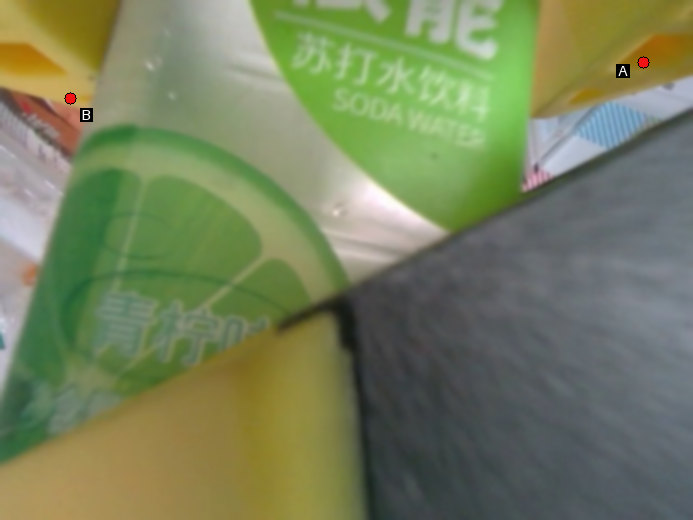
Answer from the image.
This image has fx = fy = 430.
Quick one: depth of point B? Approximately 7.7 cm.
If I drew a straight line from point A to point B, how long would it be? Approximately 10.0 cm.
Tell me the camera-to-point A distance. Approximately 6.9 cm.
